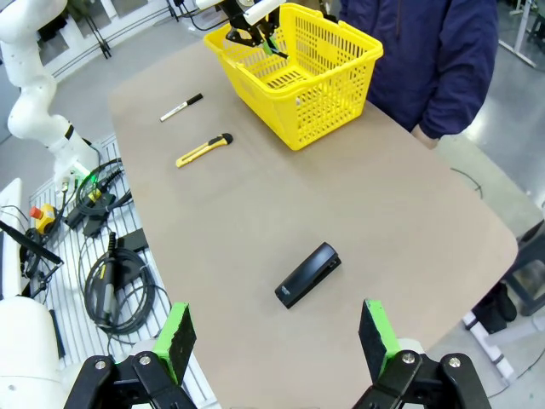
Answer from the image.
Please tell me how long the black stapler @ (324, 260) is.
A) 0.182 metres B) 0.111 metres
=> B)
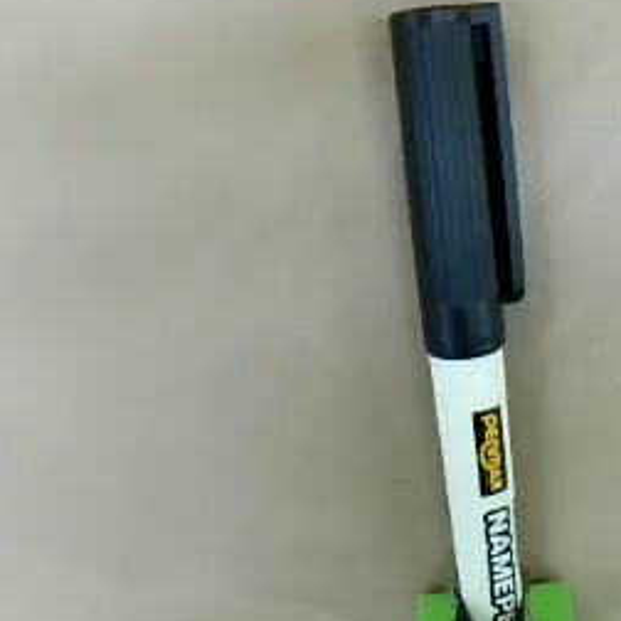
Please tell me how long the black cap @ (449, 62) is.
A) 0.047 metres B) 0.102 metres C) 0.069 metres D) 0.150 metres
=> A)
